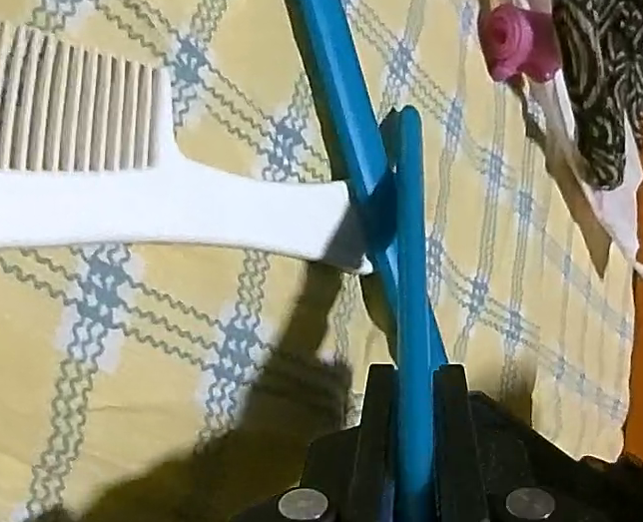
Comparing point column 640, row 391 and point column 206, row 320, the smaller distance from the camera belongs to point column 206, row 320.
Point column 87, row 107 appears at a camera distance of 4 inches.
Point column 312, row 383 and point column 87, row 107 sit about 3 inches from each other.
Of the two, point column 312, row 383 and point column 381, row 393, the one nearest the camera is point column 381, row 393.
